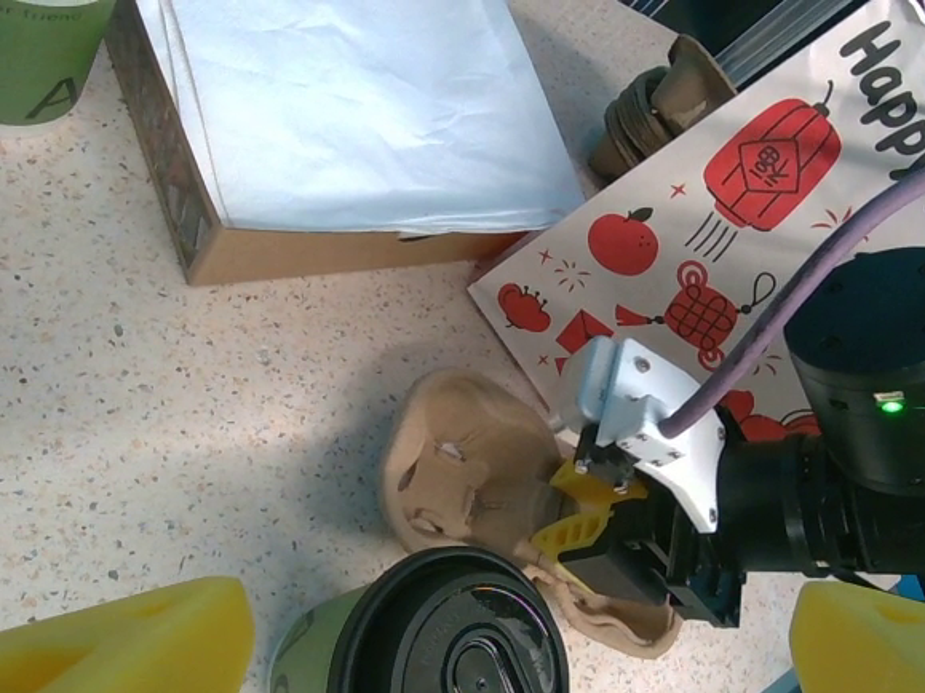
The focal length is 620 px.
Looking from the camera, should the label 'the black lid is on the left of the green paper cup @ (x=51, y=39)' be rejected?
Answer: yes
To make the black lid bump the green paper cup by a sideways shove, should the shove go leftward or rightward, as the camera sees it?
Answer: leftward
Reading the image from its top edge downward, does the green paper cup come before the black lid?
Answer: yes
